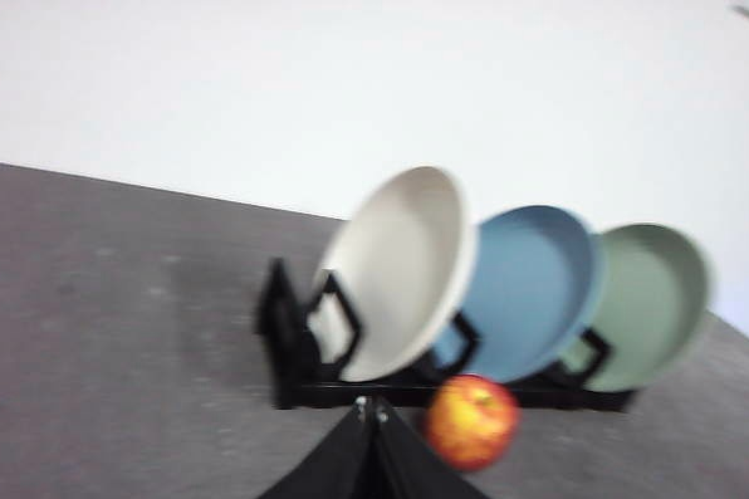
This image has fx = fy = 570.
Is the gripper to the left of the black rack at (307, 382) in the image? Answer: No
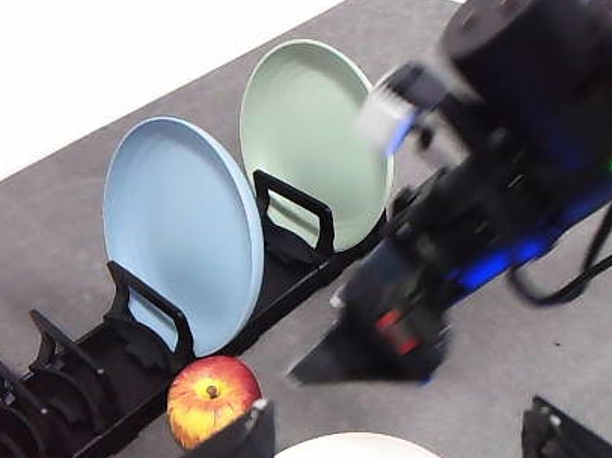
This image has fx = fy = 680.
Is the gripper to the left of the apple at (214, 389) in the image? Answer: No
